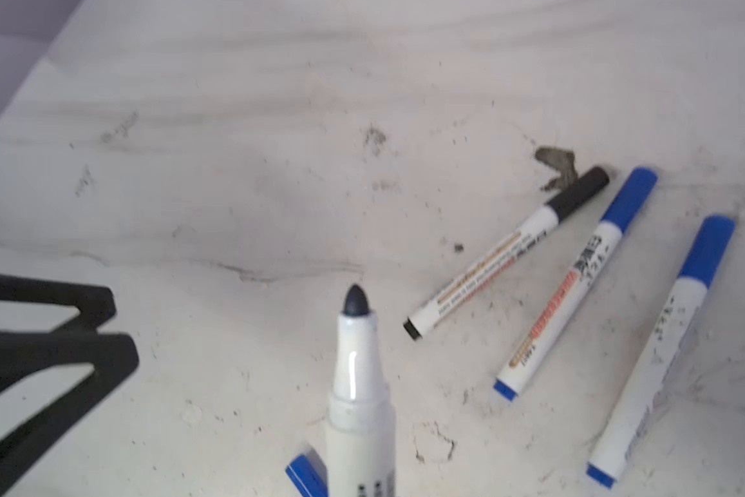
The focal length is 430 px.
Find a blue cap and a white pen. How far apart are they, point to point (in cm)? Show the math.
Blue cap: pixel (716, 228), depth ≈ 21.7 cm
White pen: pixel (644, 384), depth ≈ 21.0 cm
Offset across the image ≈ 8.3 cm
Depth offset = 21.7 − 21.0 = 0.7 cm
Distance = √(offset across the image² + depth offset²) = √(8.3² + 0.7²) = 8.3 cm
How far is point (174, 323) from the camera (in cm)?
32.0
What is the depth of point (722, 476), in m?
0.199
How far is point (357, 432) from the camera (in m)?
0.071
